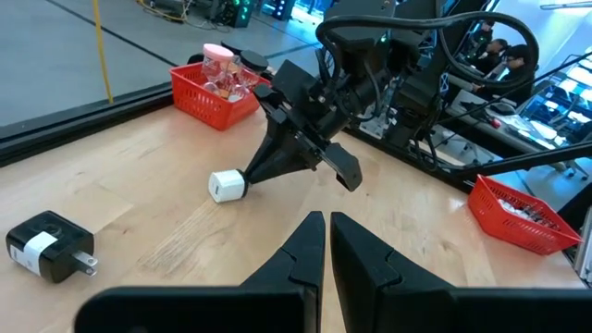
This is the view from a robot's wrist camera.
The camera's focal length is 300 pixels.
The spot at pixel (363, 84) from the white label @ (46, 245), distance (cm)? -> 30.4 cm
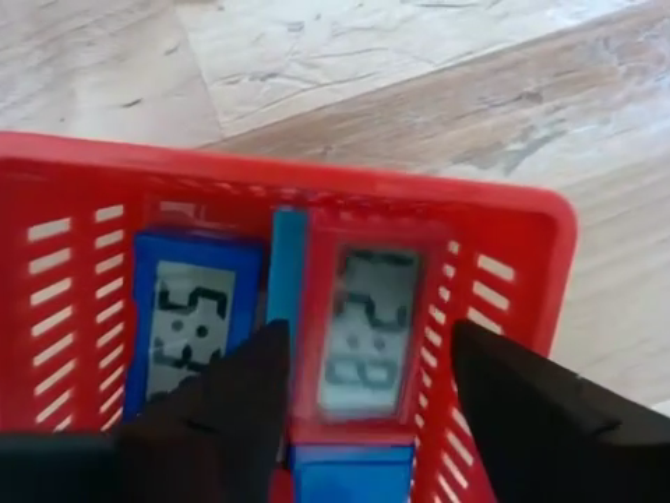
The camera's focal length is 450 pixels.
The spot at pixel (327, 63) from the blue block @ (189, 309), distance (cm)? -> 8.1 cm
